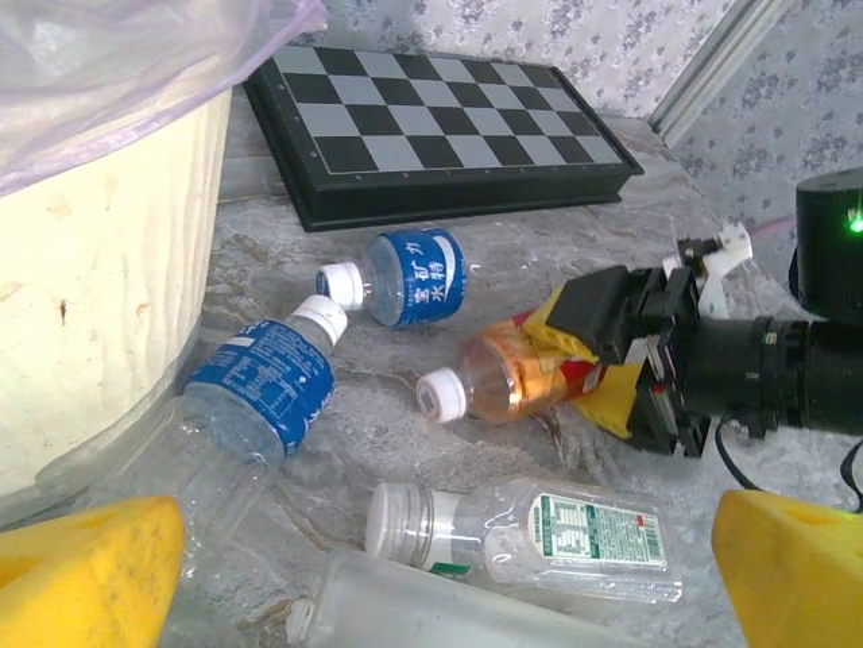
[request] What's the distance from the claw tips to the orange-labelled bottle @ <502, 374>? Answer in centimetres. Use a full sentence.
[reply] The separation between the fingertips and the orange-labelled bottle @ <502, 374> measures 22.5 centimeters.
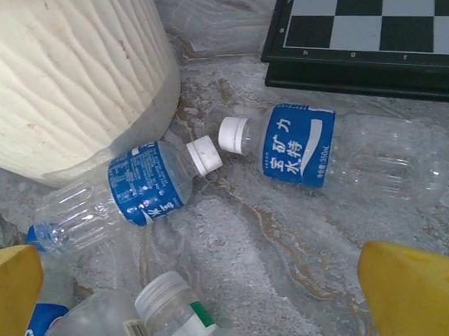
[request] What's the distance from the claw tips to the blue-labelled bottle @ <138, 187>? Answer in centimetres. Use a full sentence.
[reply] The separation between the fingertips and the blue-labelled bottle @ <138, 187> measures 16.6 centimeters.
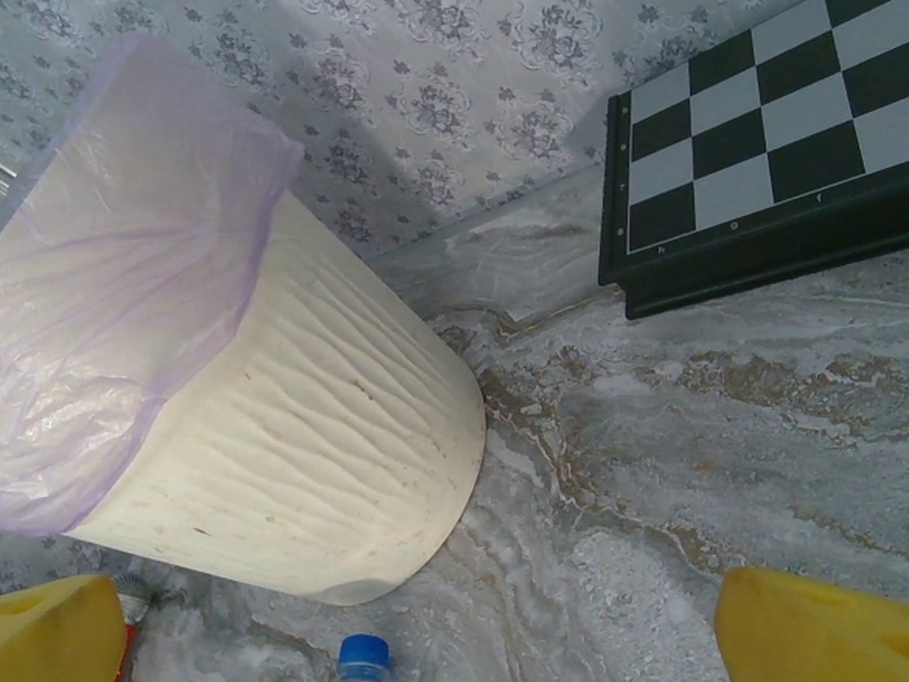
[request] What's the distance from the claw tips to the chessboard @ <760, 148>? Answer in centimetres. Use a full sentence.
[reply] The separation between the fingertips and the chessboard measures 35.2 centimeters.
